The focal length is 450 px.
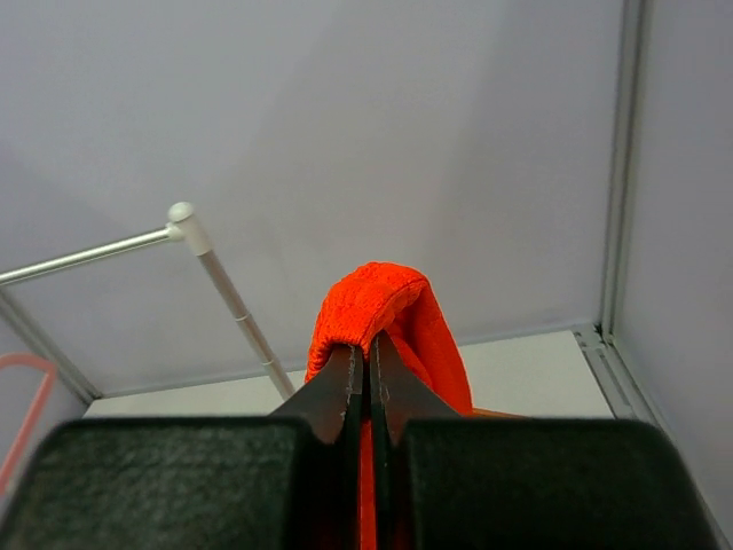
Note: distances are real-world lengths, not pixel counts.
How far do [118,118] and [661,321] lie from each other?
0.907 meters

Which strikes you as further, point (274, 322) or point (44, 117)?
point (274, 322)

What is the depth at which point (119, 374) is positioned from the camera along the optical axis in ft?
3.454

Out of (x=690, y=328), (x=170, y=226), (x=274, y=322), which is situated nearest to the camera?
(x=170, y=226)

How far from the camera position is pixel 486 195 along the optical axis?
760 mm

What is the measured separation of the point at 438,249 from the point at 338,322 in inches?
28.04

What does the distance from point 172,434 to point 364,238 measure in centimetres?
78.9

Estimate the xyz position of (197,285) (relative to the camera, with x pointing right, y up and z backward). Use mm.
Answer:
(-345, -12, -889)

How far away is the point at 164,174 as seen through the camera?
2.452 feet

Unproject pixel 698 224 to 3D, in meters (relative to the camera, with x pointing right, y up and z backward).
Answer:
(0.414, 0.071, -0.562)

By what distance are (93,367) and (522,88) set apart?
1.072m

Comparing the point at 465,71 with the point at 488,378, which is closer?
the point at 465,71

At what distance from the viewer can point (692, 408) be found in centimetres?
64.4

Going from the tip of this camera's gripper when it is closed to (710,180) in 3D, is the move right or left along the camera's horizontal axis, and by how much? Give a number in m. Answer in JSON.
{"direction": "right", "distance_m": 0.402}

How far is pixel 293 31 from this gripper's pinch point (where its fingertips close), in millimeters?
603

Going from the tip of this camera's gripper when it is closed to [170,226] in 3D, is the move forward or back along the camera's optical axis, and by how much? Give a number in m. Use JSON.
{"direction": "forward", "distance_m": 0.362}

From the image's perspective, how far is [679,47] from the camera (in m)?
0.537

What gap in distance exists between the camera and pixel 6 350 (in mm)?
916

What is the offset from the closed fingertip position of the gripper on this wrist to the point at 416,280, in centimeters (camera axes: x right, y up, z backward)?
(1.7, 1.9, -0.7)

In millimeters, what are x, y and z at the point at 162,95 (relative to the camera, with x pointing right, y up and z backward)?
(-316, 278, -671)

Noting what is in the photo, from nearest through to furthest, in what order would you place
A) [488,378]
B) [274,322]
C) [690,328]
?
[690,328] → [488,378] → [274,322]

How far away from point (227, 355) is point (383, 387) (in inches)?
38.60

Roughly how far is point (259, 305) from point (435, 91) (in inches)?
20.80

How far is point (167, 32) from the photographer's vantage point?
2.033 ft

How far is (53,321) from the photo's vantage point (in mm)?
956

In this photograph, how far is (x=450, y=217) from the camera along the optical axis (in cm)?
78.8

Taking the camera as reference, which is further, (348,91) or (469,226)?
(469,226)
